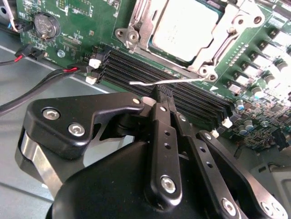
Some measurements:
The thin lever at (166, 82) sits 0.180 m from the camera.
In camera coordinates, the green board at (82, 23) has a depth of 0.160 m.
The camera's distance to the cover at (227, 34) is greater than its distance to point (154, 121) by 0.033 m.
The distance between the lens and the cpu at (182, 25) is 0.138 m.
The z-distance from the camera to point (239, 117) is 0.176 m.
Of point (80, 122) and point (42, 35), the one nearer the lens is point (80, 122).
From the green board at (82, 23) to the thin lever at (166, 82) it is 0.094 m.
